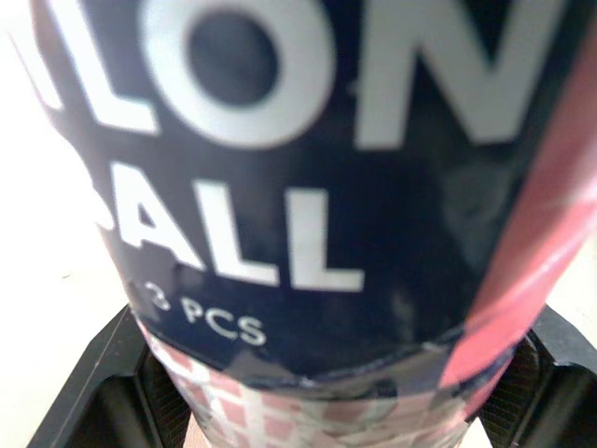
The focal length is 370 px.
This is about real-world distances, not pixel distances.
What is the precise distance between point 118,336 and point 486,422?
7.2 centimetres

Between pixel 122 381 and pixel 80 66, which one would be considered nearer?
pixel 80 66

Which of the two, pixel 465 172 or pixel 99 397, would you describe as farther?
pixel 99 397

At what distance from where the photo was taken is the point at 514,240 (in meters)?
0.042

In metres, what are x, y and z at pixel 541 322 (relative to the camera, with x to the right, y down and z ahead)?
(0.042, 0.017, 0.063)

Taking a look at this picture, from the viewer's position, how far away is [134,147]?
0.039 metres

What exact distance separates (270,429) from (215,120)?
48mm

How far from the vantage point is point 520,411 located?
0.062 meters

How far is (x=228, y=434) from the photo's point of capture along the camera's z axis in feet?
0.205

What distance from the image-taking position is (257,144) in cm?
3.5

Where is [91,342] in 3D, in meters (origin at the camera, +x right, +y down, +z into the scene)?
(-0.036, 0.021, 0.063)

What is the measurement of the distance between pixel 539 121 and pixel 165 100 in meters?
0.036

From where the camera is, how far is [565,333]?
0.060 m

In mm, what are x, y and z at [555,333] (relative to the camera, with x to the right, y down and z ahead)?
(42, 18, 60)

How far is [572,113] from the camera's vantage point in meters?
0.035

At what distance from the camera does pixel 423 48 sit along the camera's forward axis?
3.1cm

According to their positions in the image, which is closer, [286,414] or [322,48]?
[322,48]

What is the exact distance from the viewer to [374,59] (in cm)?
3.1

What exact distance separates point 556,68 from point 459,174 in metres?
0.012
